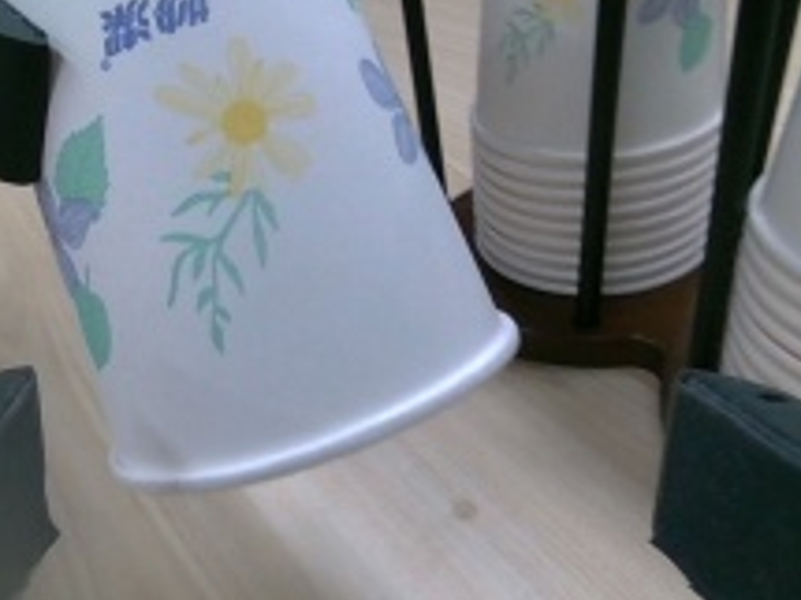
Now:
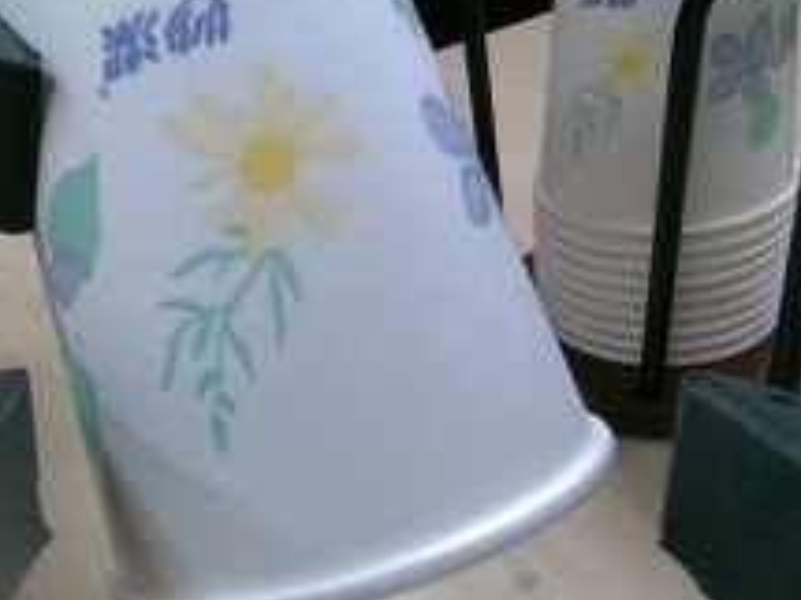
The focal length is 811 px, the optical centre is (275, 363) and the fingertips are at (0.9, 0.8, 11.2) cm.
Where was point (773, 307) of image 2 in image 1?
[704, 234]
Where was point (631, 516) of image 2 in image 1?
[571, 445]
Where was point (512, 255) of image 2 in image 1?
[435, 186]
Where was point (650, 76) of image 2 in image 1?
out of view
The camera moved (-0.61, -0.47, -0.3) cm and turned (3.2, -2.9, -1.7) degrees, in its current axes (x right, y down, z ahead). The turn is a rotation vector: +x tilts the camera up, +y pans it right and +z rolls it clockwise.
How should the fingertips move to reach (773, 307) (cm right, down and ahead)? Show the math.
Match in image 1: (704, 234)
Lens distortion: small, but the shift is too small to rely on once the turn is undone
Depth ≈ 23.2 cm
Right of the camera ≈ 14.4 cm
Down from the camera ≈ -1.6 cm
From the fingertips = (right, down, depth) − fingertips = (14.4, -1.6, 23.2) − (0.9, 0.8, 11.2) = (13.5, -2.4, 12.0) cm
Would the fingertips close on that exact spot? no
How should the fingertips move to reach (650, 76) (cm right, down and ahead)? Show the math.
Match in image 1: out of view, so can't triangulate
Depth ≈ 19.5 cm
Right of the camera = (x − centre x) × depth ÷ focal length = (650 − 275) × 19.5 ÷ 811 = 9.0 cm
Down from the camera = (y − centre y) × depth ÷ focal length = (76 − 363) × 19.5 ÷ 811 = -6.9 cm
From the fingertips = (right, down, depth) − fingertips = (9.0, -6.9, 19.5) − (0.9, 0.8, 11.2) = (8.1, -7.7, 8.3) cm
Would the fingertips close on that exact spot? no
